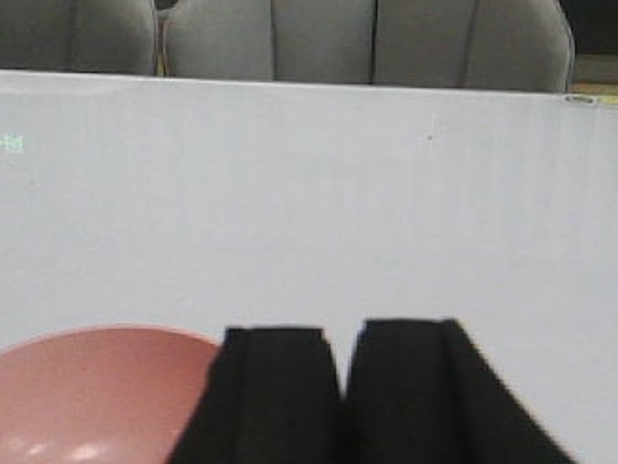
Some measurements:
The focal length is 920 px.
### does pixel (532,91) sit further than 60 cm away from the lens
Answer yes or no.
Yes

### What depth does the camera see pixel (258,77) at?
113.9 cm

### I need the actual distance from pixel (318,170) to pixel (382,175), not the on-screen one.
4.8 cm

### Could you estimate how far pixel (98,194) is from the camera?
65.6 cm

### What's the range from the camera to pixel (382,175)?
69.2 cm

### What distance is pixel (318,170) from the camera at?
69.8 cm

